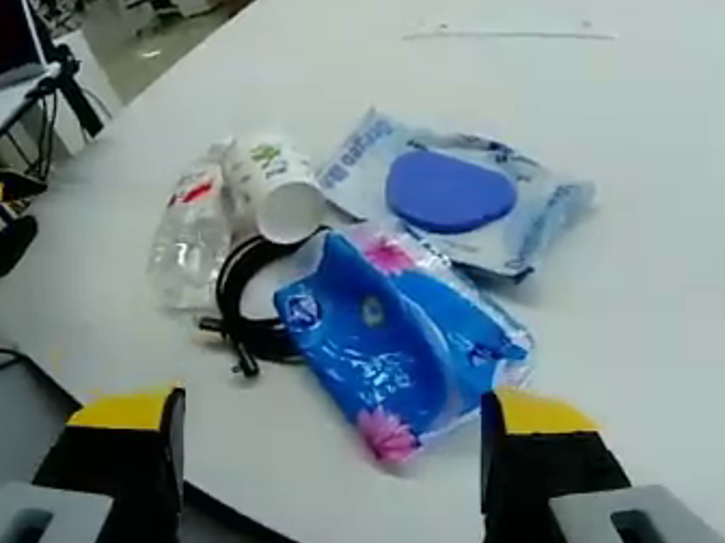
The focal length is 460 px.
Which is nearer in depth, pixel 402,347 or pixel 592,24?
a. pixel 402,347 b. pixel 592,24
Answer:
a. pixel 402,347
Would the blue packet at 395,337 be more than 0.2 meters from the camera in this shot?
a. Yes b. No
Answer:
a. Yes
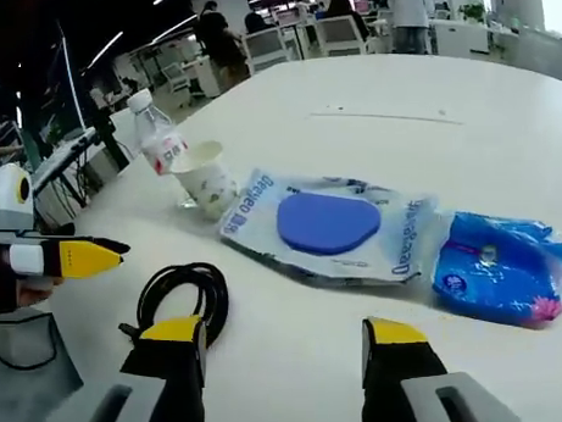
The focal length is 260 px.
Which is nearer in depth, the cup at 204,177 or pixel 188,10?
a. pixel 188,10 b. the cup at 204,177
Answer:
b. the cup at 204,177
Would pixel 246,5 be more than 9 meters from the camera in this shot?
a. No b. Yes
Answer:
a. No
